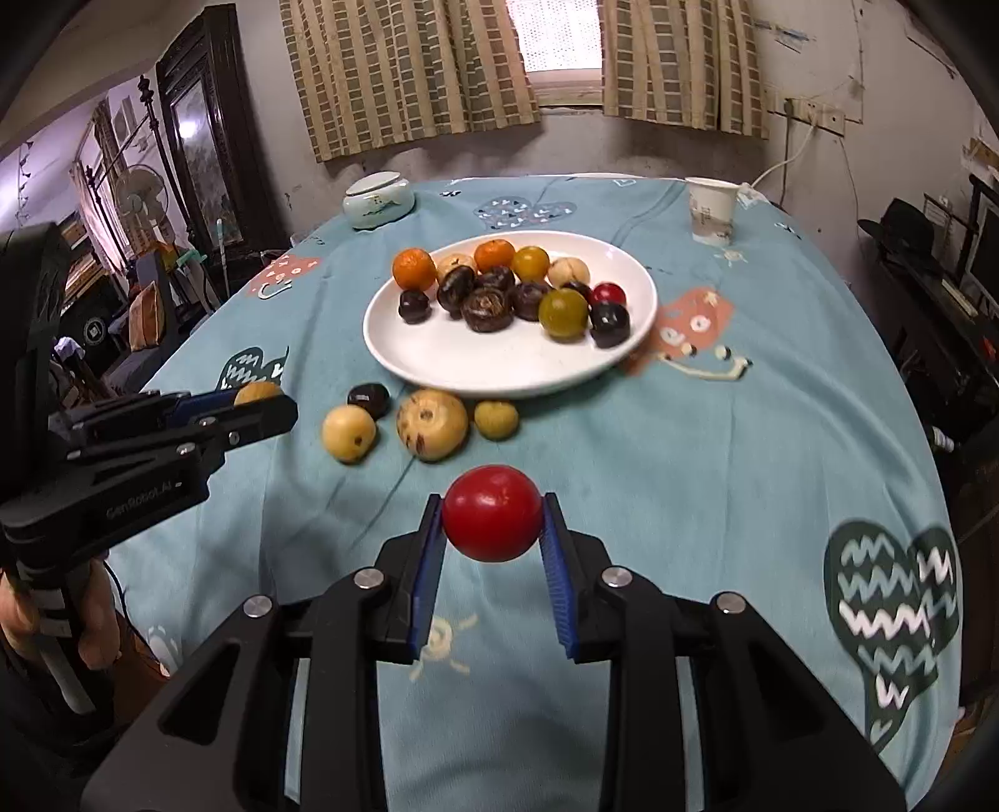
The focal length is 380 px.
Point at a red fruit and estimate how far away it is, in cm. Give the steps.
Location: (491, 514)
Edges: (442, 514), (542, 514)
Size in the image = 542 - 442 = 100 px
Real size ≈ 2.9 cm
Depth = focal length · real size / size in the image = 380 · 2.9 / 100 = 11.0 cm
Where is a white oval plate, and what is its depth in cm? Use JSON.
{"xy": [515, 362], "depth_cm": 29.4}
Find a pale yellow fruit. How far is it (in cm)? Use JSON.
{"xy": [348, 426], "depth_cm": 24.5}
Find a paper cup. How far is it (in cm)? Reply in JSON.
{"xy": [712, 198], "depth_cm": 35.6}
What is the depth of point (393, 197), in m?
0.59
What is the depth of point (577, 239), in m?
0.37
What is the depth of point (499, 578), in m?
0.19
